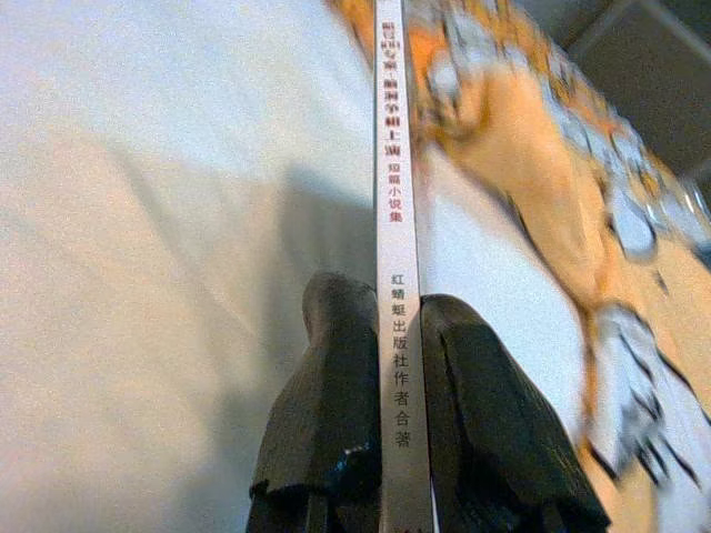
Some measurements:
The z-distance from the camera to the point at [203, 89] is 27 cm.
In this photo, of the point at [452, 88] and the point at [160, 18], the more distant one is the point at [452, 88].
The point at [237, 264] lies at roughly 21 cm from the camera.
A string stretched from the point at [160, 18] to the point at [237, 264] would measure 19 cm.
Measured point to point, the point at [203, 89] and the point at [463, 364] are 26 cm apart.
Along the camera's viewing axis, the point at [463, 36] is 57 cm out.
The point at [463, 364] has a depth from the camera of 7 cm.
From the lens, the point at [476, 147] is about 38 cm away.
